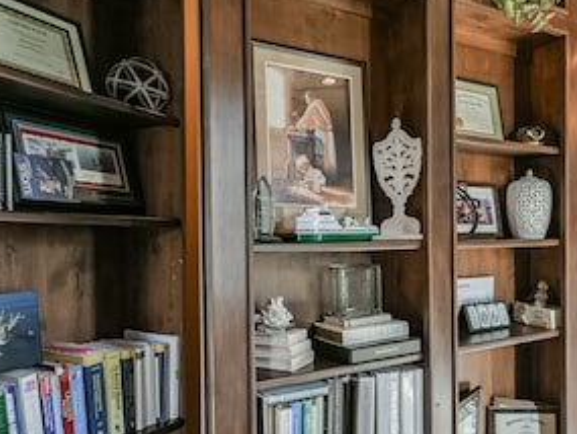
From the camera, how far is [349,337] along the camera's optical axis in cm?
192

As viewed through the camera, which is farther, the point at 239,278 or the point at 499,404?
the point at 499,404

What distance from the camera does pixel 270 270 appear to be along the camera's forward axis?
2.10m

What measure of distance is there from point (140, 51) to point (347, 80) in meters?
0.72

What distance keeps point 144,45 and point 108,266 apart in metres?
0.73

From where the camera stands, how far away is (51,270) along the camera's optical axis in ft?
6.14

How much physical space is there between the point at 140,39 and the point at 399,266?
1.16 meters

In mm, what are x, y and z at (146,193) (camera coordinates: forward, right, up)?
(1998, -447, 74)

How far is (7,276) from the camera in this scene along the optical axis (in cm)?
177

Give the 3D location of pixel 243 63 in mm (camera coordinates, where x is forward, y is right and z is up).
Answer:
(1685, -114, 423)

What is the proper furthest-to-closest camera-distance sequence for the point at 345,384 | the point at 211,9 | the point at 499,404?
the point at 499,404 > the point at 345,384 > the point at 211,9

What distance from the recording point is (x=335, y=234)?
6.14ft

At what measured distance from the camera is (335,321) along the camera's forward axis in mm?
1984

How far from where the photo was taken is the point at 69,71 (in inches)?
72.6

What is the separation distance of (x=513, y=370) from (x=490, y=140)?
1.14 meters

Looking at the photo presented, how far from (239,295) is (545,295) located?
4.94ft

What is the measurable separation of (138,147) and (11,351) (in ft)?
2.37

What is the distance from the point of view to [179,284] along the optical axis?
6.36 ft

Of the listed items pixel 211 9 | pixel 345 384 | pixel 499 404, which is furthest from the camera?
pixel 499 404

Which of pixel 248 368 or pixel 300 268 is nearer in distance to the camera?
pixel 248 368

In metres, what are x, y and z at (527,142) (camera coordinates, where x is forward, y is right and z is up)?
(2.41, 1.01, 0.31)

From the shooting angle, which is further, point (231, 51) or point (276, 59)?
point (276, 59)

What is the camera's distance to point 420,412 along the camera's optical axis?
2.00 m
